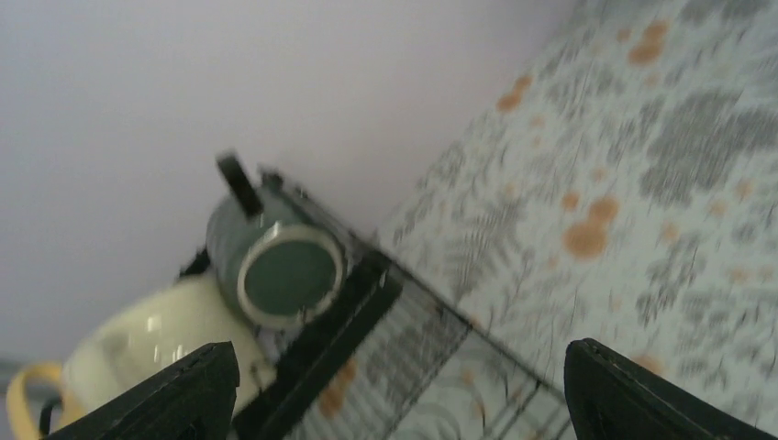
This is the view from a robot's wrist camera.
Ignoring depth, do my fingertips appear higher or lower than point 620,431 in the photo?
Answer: Higher
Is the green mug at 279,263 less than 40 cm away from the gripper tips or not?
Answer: Yes
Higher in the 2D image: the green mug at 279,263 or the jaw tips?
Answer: The green mug at 279,263
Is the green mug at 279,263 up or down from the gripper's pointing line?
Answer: Down
